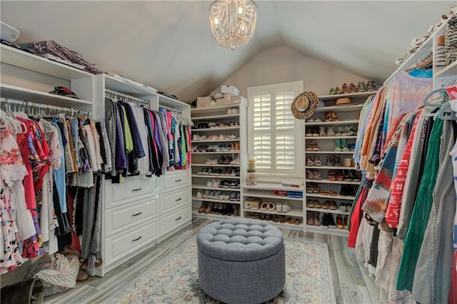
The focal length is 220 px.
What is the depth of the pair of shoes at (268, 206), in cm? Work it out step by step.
Opposite edges: (260, 206), (275, 206)
True size across the line of sight ≈ 24.8 cm
Size in pixels = 275 - 260 = 15 px
Depth = focal length · true size / size in pixels = 220 · 24.8 / 15 = 363.7 cm
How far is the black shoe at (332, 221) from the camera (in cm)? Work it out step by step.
Opposite edges: (331, 213), (332, 227)
True size across the line of sight ≈ 21.3 cm
Size in pixels = √((332 - 331)² + (227 - 213)²) = 14 px
Depth = focal length · true size / size in pixels = 220 · 21.3 / 14 = 334.7 cm
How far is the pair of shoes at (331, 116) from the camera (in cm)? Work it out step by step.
Opposite edges: (324, 119), (339, 119)
True size across the line of sight ≈ 22.1 cm
Size in pixels = 339 - 324 = 15 px
Depth = focal length · true size / size in pixels = 220 · 22.1 / 15 = 324.1 cm
